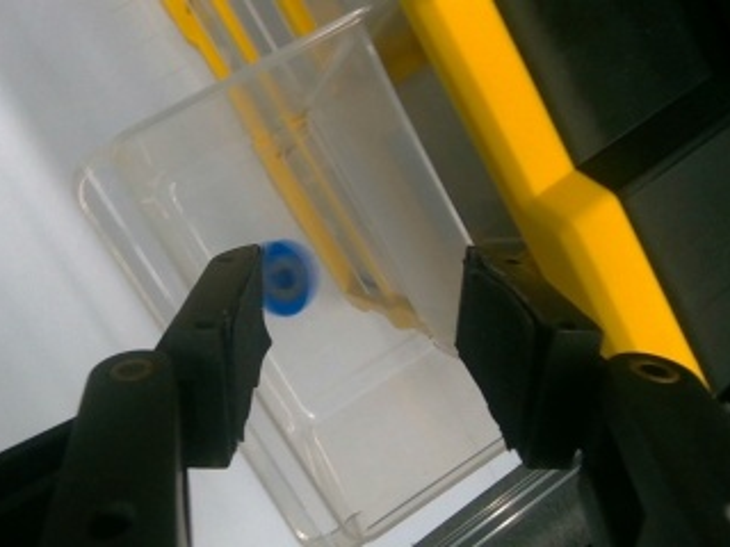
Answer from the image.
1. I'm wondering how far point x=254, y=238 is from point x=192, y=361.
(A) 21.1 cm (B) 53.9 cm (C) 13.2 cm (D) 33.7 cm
(D) 33.7 cm
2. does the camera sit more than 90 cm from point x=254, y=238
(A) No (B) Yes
(A) No
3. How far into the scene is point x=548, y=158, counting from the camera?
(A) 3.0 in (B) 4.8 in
(B) 4.8 in
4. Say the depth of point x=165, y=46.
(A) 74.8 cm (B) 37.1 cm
(B) 37.1 cm
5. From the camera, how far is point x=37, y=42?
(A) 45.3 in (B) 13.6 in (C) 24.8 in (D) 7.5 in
(B) 13.6 in
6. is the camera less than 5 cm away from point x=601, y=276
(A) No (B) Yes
(A) No
